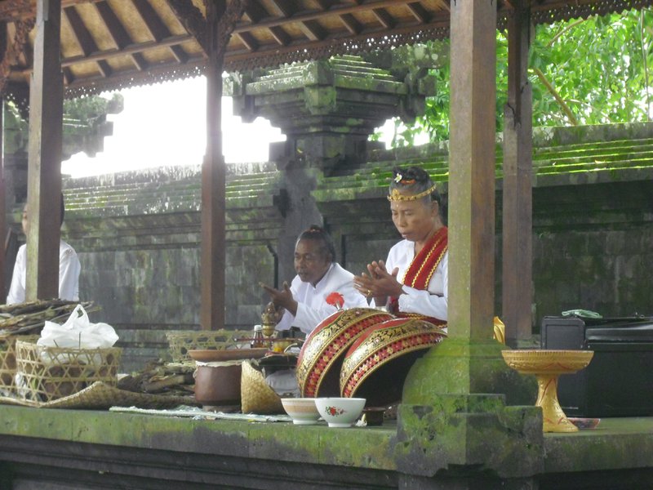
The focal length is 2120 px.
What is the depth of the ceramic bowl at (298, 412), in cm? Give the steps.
Edge pixels: (283, 410), (317, 410)
Real size ≈ 9.9 cm
Apparent size = 317 - 283 = 34 px
Distance = focal length · real size / apparent size = 2120 · 9.9 / 34 = 617.3 cm
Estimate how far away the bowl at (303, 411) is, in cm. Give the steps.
Edge pixels: (283, 410), (317, 410)
Real size ≈ 9.9 cm
Apparent size = 317 - 283 = 34 px
Distance = focal length · real size / apparent size = 2120 · 9.9 / 34 = 617.3 cm
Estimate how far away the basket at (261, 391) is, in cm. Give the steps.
Edge pixels: (249, 360), (249, 413)
Real size ≈ 17.3 cm
Apparent size = 413 - 360 = 53 px
Distance = focal length · real size / apparent size = 2120 · 17.3 / 53 = 692.0 cm
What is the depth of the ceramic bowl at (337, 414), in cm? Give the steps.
Edge pixels: (314, 404), (365, 404)
Real size ≈ 15.9 cm
Apparent size = 365 - 314 = 51 px
Distance = focal length · real size / apparent size = 2120 · 15.9 / 51 = 660.9 cm
